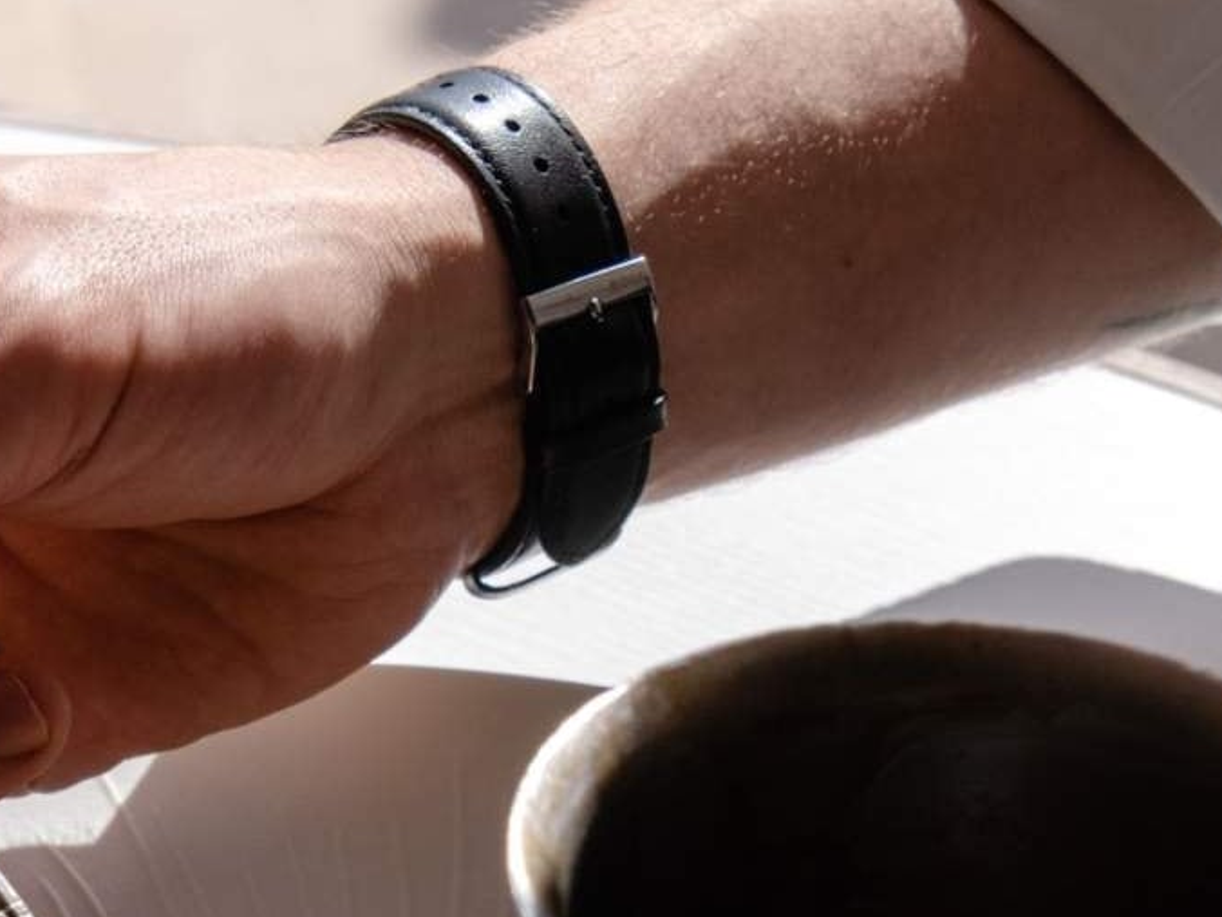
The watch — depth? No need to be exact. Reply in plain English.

The image puts the watch at a depth of 66 cm.

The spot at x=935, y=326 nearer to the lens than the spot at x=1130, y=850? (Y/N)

N.

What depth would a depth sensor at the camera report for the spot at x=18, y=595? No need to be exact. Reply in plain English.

Judging by eye, the spot at x=18, y=595 is 70 cm from the camera.

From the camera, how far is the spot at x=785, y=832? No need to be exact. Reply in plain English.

The estimated depth of the spot at x=785, y=832 from the camera is 47 cm.

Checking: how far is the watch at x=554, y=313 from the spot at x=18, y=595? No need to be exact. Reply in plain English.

The segment joining the watch at x=554, y=313 and the spot at x=18, y=595 has a length of 10 cm.

